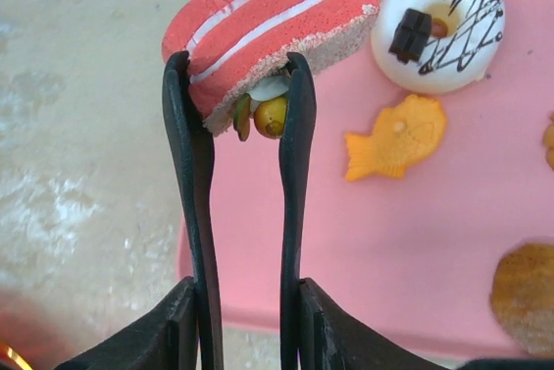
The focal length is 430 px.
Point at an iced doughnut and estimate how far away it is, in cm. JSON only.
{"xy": [469, 19], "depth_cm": 21.4}
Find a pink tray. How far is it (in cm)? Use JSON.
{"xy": [408, 238], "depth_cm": 24.6}
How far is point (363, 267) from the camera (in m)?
0.250
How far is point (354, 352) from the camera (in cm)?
8.2
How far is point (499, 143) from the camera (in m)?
0.240
